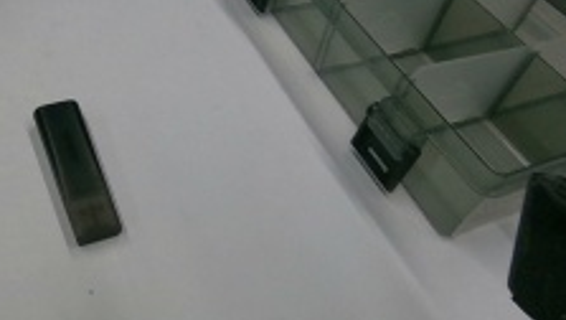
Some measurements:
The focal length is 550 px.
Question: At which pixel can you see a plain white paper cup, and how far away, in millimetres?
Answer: No plain white paper cup in view, so I can't say.

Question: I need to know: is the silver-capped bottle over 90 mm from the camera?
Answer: No silver-capped bottle in view, so I can't say.

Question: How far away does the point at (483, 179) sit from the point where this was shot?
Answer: Relative to the camera, the point at (483, 179) sits at a depth of 193 mm.

